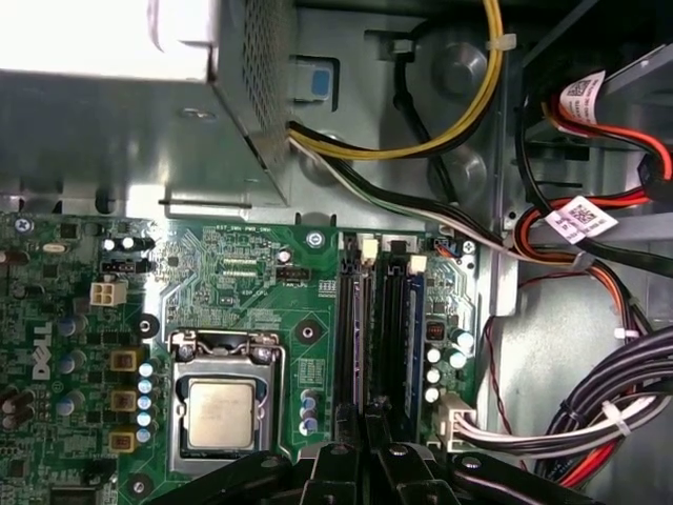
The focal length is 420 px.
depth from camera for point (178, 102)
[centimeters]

6.0

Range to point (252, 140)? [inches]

3.4

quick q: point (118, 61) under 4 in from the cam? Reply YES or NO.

YES

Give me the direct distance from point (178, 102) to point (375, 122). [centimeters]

15.9

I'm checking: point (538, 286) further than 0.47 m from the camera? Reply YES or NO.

NO

